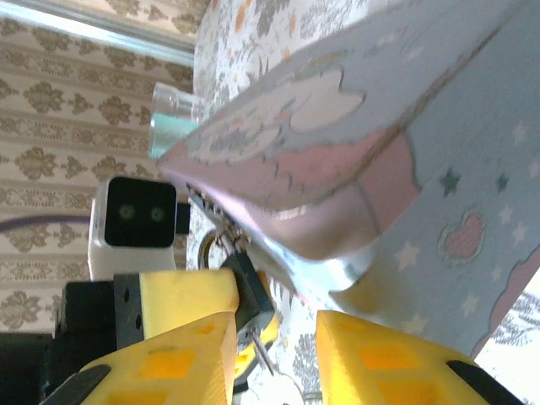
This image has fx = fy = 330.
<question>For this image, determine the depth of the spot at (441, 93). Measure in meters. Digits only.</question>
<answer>0.07</answer>
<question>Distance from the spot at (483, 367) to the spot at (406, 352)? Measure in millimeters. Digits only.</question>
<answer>127</answer>
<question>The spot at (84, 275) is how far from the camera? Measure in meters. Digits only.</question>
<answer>0.66</answer>
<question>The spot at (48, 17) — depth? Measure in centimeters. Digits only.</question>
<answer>68</answer>
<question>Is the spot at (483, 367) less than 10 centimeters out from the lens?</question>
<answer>Nope</answer>
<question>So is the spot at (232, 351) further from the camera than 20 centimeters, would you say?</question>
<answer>Nope</answer>
